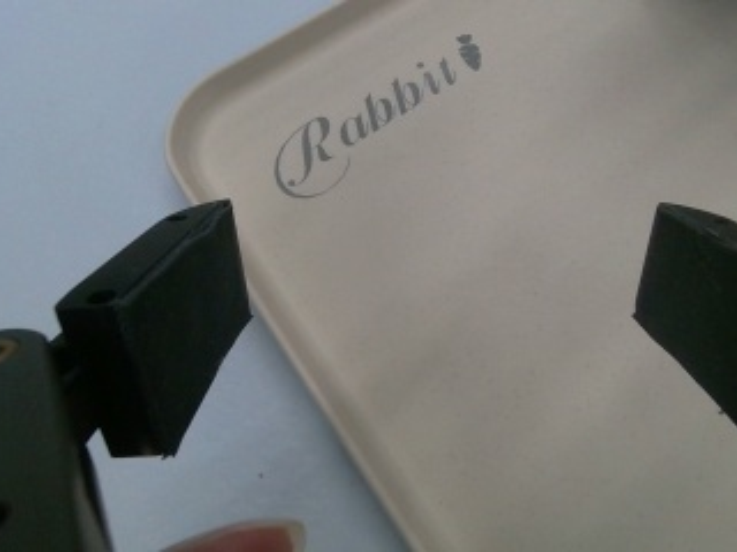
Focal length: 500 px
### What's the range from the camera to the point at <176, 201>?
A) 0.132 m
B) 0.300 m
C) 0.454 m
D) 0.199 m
D) 0.199 m

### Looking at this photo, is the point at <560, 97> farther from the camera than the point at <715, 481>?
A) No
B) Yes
B) Yes

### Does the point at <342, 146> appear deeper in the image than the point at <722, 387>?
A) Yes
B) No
A) Yes

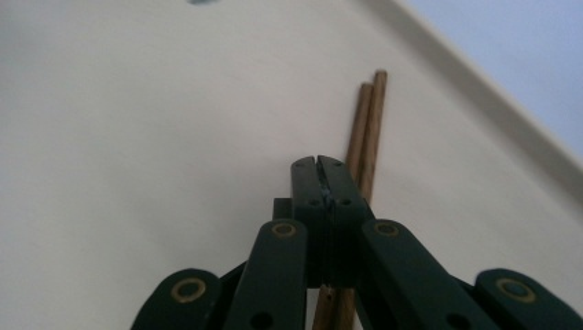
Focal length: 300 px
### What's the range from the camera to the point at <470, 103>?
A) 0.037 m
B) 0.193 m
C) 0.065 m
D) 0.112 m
D) 0.112 m

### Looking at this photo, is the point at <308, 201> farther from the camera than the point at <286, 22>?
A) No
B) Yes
A) No

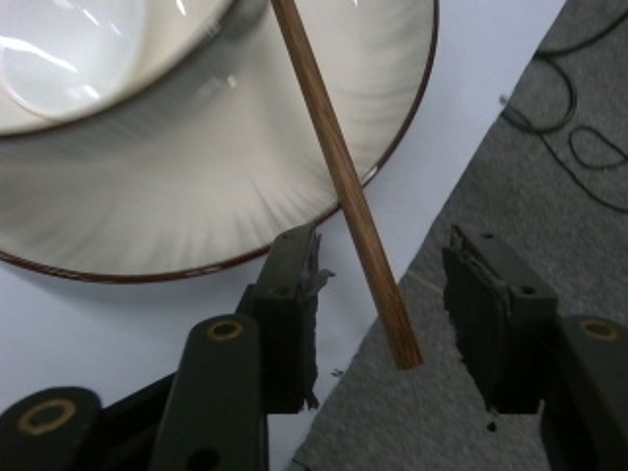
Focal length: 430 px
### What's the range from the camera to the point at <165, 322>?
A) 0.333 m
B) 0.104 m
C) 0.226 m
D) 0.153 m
D) 0.153 m

